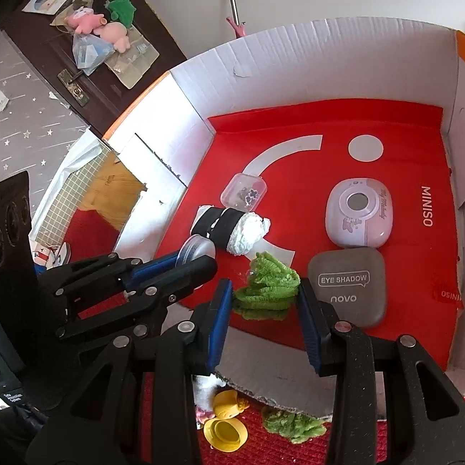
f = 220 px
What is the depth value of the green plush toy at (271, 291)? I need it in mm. ~103 millimetres.
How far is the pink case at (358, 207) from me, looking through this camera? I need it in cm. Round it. ~13 centimetres.
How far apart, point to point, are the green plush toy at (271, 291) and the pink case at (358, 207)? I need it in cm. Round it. ~7 centimetres.
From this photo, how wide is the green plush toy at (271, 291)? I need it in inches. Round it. ~1 inch.
